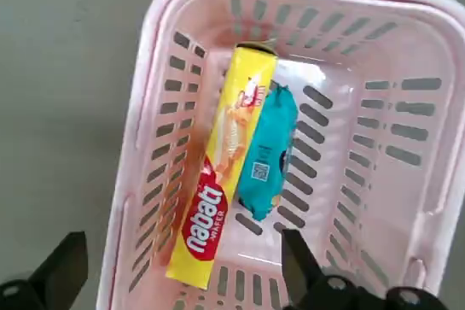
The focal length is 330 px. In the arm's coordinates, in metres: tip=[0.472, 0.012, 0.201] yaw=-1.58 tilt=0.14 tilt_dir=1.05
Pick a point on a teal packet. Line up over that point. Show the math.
Teal packet: pixel (264, 171)
Spot straight below the gripper: (210, 180)
Gap right in the image ≈ 0.044 m
Gap up in the image ≈ -0.003 m
Image right, in the arm's axes = (cos(yaw), sin(yaw)) = (cos(-1.58), sin(-1.58)) = (-0.009, -1.000)
Image up, in the arm's axes = (-sin(yaw), cos(yaw)) = (1.000, -0.009)
Move = gap right * image right + gap up * image up = 0.044 * (-0.009, -1.000) + (-0.003) * (1.000, -0.009) = (-0.003, -0.044) m
Goal = tip + move = (0.472, 0.012) + (-0.003, -0.044) = (0.469, -0.032) m
Distance to move = sqrt((-0.003)^2 + (-0.044)^2) = 0.044 m
Lined up before the move (within 0.02 m)? 0.044 >= 0.02, so no
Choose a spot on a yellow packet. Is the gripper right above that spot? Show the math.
Yellow packet: pixel (250, 73)
Spot straight below the gripper: (210, 180)
Gap right in the image ≈ 0.031 m
Gap up in the image ≈ 0.081 m
Image right, in the arm's axes = (cos(yaw), sin(yaw)) = (cos(-1.58), sin(-1.58)) = (-0.009, -1.000)
Image up, in the arm's axes = (-sin(yaw), cos(yaw)) = (1.000, -0.009)
Move = gap right * image right + gap up * image up = 0.031 * (-0.009, -1.000) + 0.081 * (1.000, -0.009) = (0.081, -0.032) m
Goal = tip + move = (0.472, 0.012) + (0.081, -0.032) = (0.553, -0.020) m
Distance to move = sqrt(0.081^2 + (-0.032)^2) = 0.087 m
Lined up (within 0.02 m)? 0.087 >= 0.02, so no
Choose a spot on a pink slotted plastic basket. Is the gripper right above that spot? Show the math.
Pink slotted plastic basket: pixel (377, 66)
Spot straight below the gripper: (210, 180)
Gap right in the image ≈ 0.139 m
Gap up in the image ≈ 0.089 m
Image right, in the arm's axes = (cos(yaw), sin(yaw)) = (cos(-1.58), sin(-1.58)) = (-0.009, -1.000)
Image up, in the arm's axes = (-sin(yaw), cos(yaw)) = (1.000, -0.009)
Move = gap right * image right + gap up * image up = 0.139 * (-0.009, -1.000) + 0.089 * (1.000, -0.009) = (0.088, -0.140) m
Goal = tip + move = (0.472, 0.012) + (0.088, -0.140) = (0.560, -0.128) m
Distance to move = sqrt(0.088^2 + (-0.140)^2) = 0.165 m
Lined up (within 0.02 m)? 0.165 >= 0.02, so no
